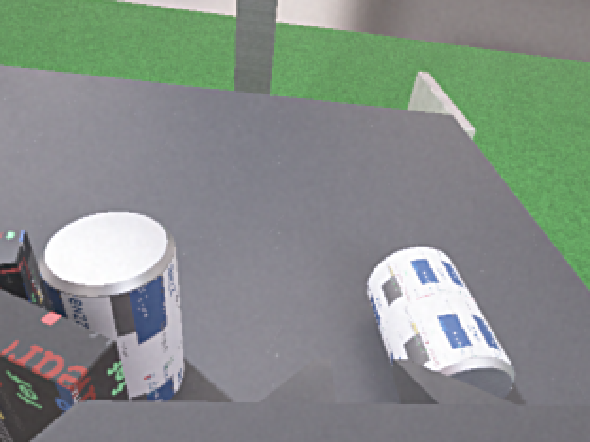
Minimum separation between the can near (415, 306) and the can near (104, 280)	0.14 metres
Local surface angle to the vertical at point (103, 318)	0 degrees
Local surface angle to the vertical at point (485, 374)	2 degrees
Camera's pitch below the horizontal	37 degrees
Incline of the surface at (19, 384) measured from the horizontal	90 degrees
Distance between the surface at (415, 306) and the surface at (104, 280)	0.20 metres
